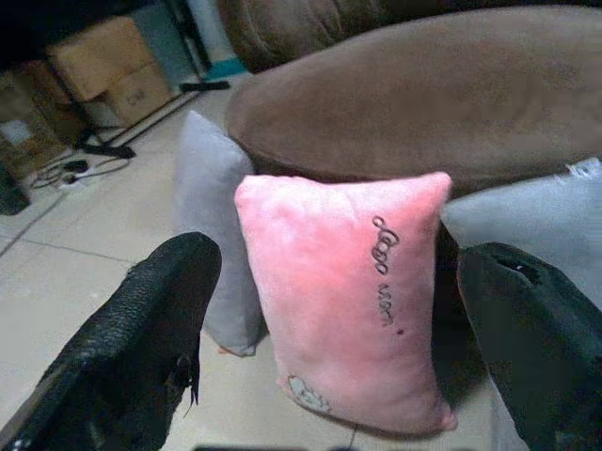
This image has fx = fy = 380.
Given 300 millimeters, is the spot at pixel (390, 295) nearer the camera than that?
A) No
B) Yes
A) No
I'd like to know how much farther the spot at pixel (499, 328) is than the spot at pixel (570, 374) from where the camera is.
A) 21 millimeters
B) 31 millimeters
A) 21 millimeters
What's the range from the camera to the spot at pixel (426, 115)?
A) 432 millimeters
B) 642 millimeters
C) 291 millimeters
A) 432 millimeters
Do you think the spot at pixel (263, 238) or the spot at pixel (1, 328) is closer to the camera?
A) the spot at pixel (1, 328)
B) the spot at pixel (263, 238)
B) the spot at pixel (263, 238)
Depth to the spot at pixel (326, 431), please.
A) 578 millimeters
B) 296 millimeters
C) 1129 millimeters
A) 578 millimeters
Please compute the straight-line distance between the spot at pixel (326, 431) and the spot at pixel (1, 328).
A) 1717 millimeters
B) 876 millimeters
B) 876 millimeters
